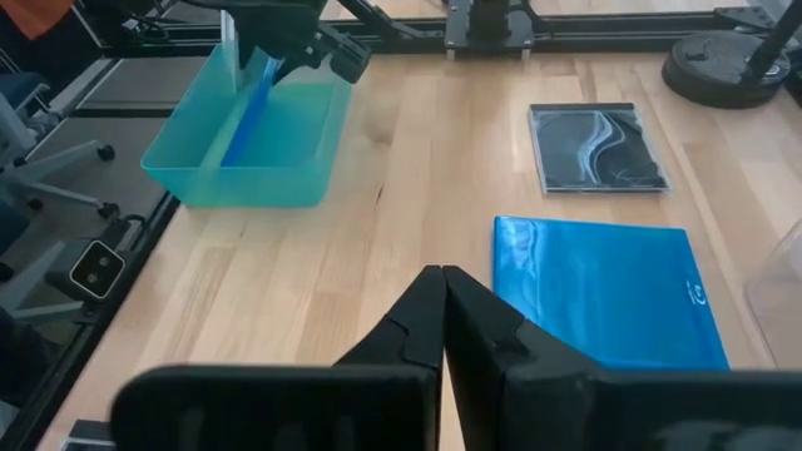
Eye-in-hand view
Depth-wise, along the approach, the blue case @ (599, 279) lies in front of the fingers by 21.6 centimetres.
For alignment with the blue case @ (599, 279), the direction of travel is right.
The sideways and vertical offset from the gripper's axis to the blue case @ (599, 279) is 16.4 centimetres right and 11.4 centimetres down.
